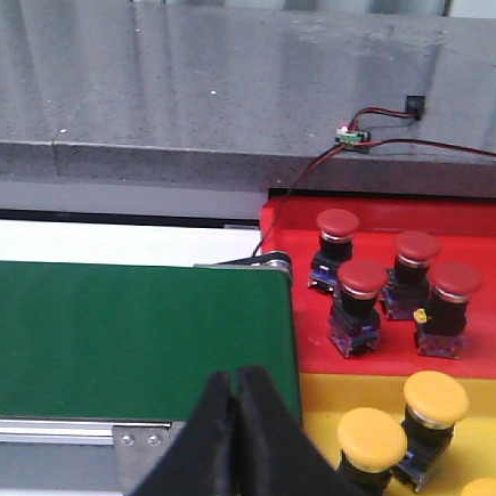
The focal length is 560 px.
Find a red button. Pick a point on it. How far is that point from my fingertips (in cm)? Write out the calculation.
Where the fingertips would meet: pixel (245, 414), depth ≈ 11.7 cm
Red button: pixel (340, 222), depth ≈ 48.6 cm
Forward = object depth - fingertip depth = 48.6 - 11.7 = 36.9 cm
Right of the fingertips ≈ 9.2 cm
Down from the fingertips ≈ -6.5 cm
Total distance = √(forward² + right² + down²) = √(36.9² + 9.2² + (-6.5)²) = 38.6 cm
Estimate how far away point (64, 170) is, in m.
0.575
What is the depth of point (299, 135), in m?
0.595
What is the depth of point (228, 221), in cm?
62.7
